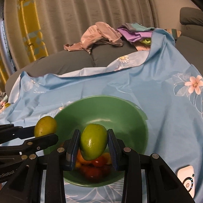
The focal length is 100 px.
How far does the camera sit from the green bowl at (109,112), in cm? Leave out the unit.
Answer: 25.3
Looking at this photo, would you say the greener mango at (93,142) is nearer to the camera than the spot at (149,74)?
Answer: yes
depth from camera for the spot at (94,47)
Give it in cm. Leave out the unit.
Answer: 52.7
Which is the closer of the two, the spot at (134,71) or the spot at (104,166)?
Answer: spot at (104,166)
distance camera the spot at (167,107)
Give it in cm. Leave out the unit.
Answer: 27.5
